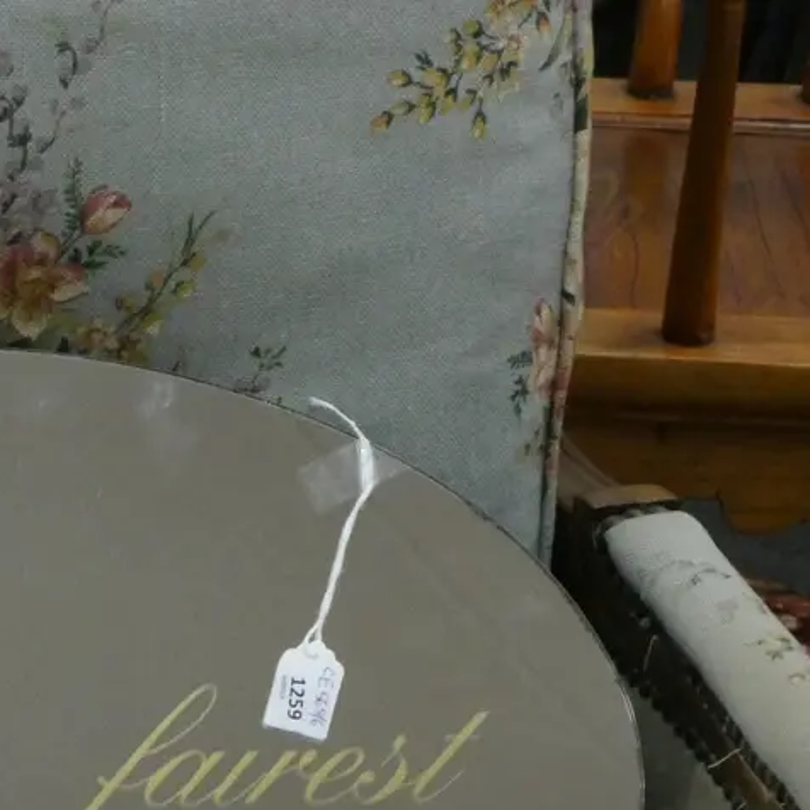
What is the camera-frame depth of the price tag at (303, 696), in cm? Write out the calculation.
Edges: (318, 640), (293, 735)
Real span across the line of sight ≈ 3.8 cm
Span in pixels = √((318 − 293)² + (735 − 640)²) = 98 px
Focal length ≈ 4890 px
Distance = focal length × real span ÷ span in pixels = 4890 × 3.8 ÷ 98 = 189.6 cm
